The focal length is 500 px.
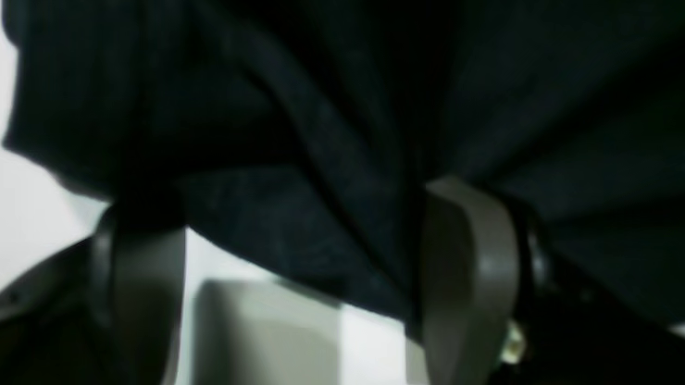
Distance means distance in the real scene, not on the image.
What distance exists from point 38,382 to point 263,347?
66mm

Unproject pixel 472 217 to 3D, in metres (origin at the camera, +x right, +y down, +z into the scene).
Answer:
(0.020, 0.004, 0.080)

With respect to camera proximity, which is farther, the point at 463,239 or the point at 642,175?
the point at 642,175

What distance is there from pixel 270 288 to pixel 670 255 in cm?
9.5

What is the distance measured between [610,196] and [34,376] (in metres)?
0.123

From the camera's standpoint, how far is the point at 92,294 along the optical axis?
2.92 inches

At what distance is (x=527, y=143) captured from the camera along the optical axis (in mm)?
123

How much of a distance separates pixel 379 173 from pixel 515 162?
0.110 feet

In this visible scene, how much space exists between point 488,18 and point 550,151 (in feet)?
0.124

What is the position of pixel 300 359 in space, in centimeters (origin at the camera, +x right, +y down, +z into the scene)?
(-1.1, 4.3, 12.5)

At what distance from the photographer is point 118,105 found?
12.2 centimetres

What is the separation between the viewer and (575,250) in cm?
12.0

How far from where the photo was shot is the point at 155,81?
0.124 m

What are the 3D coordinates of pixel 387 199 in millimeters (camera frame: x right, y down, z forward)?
(10, 2, 115)

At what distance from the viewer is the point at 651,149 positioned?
124 millimetres

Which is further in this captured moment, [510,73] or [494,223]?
[510,73]

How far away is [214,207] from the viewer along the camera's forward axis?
12.0cm

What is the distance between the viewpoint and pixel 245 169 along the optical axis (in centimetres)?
12.3

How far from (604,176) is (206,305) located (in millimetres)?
103

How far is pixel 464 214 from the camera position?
0.082 metres

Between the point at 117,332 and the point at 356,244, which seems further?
the point at 356,244
